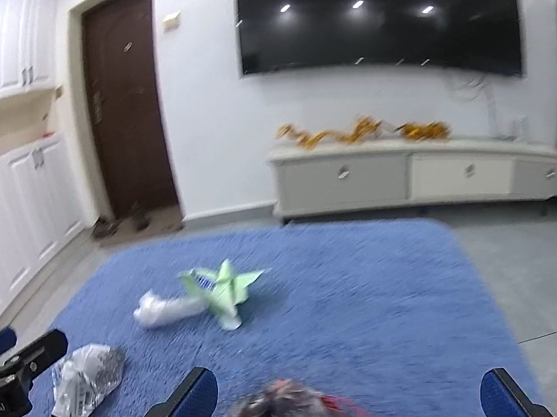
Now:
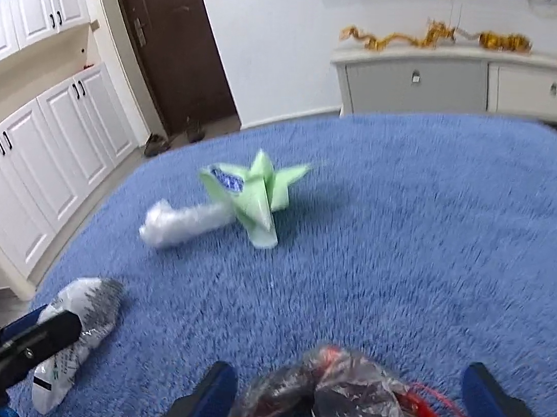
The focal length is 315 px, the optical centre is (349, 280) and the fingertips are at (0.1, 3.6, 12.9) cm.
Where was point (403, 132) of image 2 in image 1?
[324, 240]
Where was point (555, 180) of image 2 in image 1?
[435, 266]
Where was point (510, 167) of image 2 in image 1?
[400, 262]
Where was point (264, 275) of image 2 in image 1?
[233, 346]
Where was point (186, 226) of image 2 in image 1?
[173, 312]
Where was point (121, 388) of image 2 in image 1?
out of view
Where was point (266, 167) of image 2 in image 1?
[230, 272]
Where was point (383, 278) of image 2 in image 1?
[310, 344]
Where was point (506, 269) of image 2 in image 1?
[390, 332]
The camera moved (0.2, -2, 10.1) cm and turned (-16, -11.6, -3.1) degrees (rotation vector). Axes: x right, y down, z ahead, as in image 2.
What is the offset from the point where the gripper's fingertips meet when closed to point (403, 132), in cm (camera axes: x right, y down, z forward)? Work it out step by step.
Match in image 1: (324, 240)
Lens distortion: too large to triangulate
Depth ~ 28.2 cm
Right of the camera ~ 5.3 cm
Down from the camera ~ -14.7 cm
From the fingertips = (right, down, depth) - fingertips = (5.3, -14.7, 28.2) - (0.1, 3.6, 12.9) = (5.2, -18.3, 15.3) cm
If I closed now, would that point be between the fingertips? no
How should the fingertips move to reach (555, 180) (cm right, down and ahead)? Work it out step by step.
Match in image 1: (435, 266)
Lens distortion: too large to triangulate
Depth ~ 20.3 cm
Right of the camera ~ 16.5 cm
Down from the camera ~ -8.1 cm
From the fingertips = (right, down, depth) - fingertips = (16.5, -8.1, 20.3) - (0.1, 3.6, 12.9) = (16.4, -11.7, 7.4) cm
If I closed now, would that point be between the fingertips? no
